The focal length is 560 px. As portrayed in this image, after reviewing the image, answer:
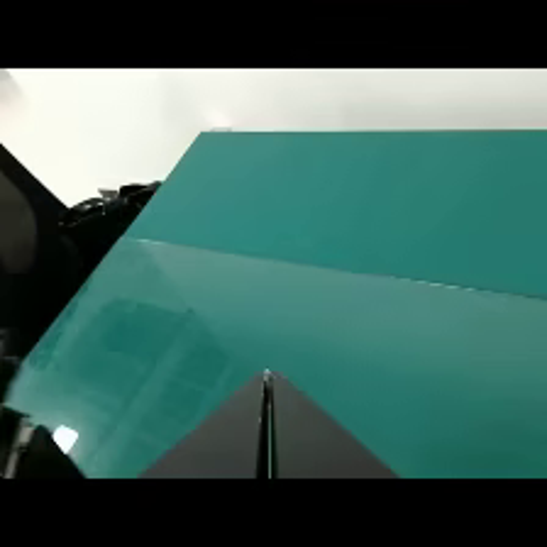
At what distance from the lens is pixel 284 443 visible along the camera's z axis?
0.139 m

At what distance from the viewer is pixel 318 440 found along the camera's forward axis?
0.126 meters

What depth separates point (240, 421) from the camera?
135mm

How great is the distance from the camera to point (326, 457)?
0.116 m

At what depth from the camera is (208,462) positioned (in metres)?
0.114

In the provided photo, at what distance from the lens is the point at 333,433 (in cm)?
12.2

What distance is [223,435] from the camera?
5.01 inches

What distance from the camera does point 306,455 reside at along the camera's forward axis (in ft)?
0.367

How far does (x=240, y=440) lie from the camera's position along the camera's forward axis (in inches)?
4.93
